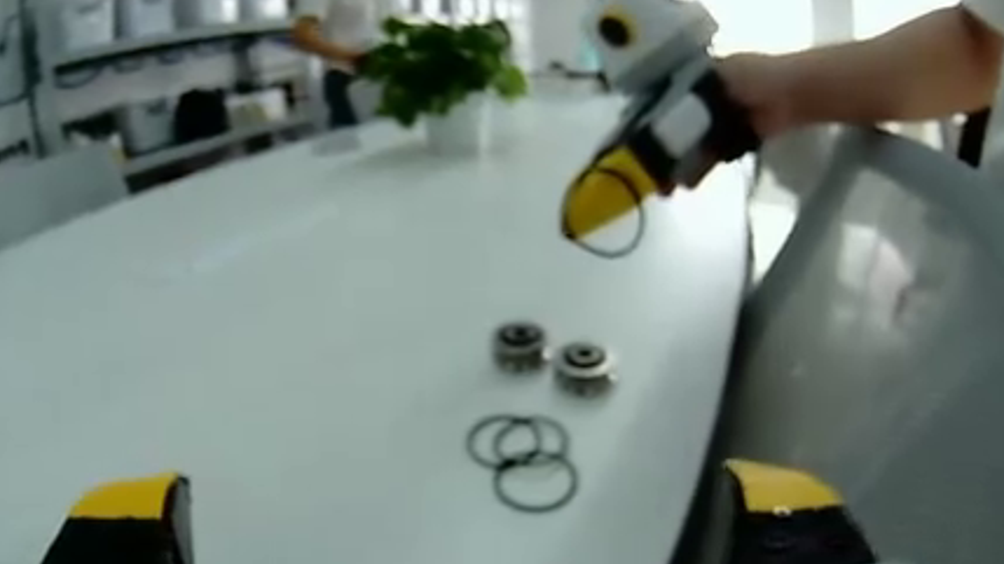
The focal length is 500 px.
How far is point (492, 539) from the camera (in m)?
0.216
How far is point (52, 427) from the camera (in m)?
0.292
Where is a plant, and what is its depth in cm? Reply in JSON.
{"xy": [429, 69], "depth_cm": 95.1}
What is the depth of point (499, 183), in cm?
81.1
